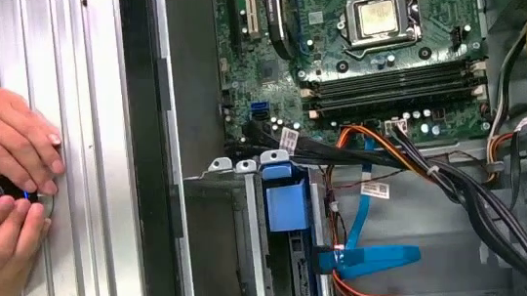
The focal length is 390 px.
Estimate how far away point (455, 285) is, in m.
0.361
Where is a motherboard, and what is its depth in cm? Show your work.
Position in the image: (334, 41)
Opposite edges: (218, 48), (485, 48)
Apparent size = 485 - 218 = 267 px
True size ~ 25.1 cm
Distance = focal length * true size / apparent size = 390 * 25.1 / 267 = 36.7 cm
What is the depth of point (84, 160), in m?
0.436
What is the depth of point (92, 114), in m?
0.434
